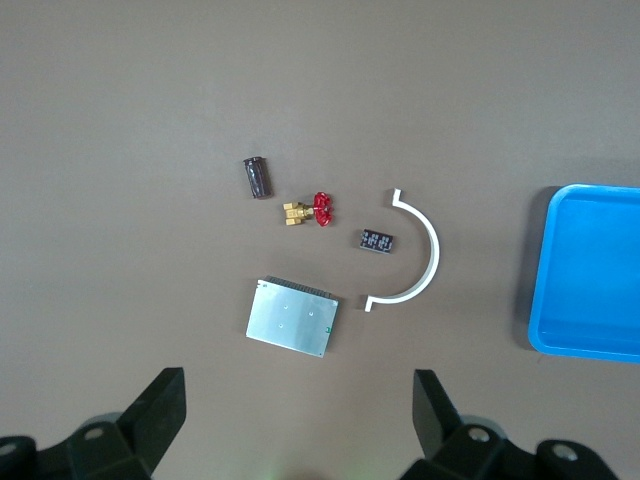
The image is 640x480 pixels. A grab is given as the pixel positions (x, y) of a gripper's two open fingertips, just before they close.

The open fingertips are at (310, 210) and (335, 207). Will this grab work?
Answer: Yes

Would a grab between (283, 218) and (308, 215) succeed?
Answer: No

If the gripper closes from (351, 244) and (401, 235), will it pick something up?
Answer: Yes

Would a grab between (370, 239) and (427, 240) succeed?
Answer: No

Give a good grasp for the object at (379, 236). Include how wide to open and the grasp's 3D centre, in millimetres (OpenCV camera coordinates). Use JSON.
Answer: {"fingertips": [[372, 254], [379, 224]], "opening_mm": 49, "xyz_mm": [83, -7, 613]}

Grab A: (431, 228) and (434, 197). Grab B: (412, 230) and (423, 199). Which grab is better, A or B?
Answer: B

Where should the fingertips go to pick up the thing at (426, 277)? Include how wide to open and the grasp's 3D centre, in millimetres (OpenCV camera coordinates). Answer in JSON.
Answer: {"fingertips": [[421, 259], [441, 264]], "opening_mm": 31, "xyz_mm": [171, 28, 613]}

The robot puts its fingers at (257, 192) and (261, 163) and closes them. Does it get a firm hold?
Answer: No

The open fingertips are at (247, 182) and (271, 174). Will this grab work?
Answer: Yes

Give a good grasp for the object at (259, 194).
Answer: [[245, 181], [273, 174]]

